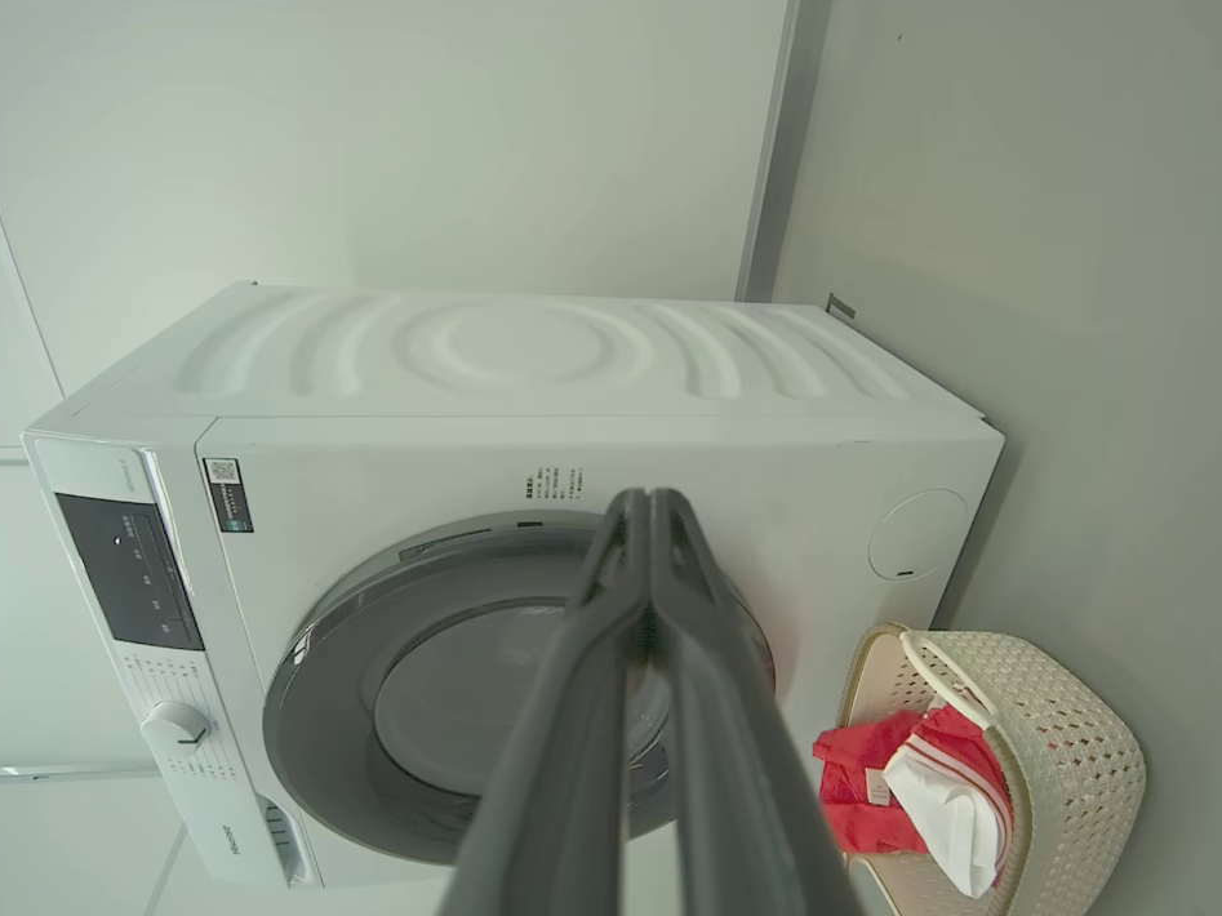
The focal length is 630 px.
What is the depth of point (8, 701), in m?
1.33
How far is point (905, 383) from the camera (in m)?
0.74
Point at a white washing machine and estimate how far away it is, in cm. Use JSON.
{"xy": [332, 475], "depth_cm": 49.4}
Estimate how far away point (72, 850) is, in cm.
127.7
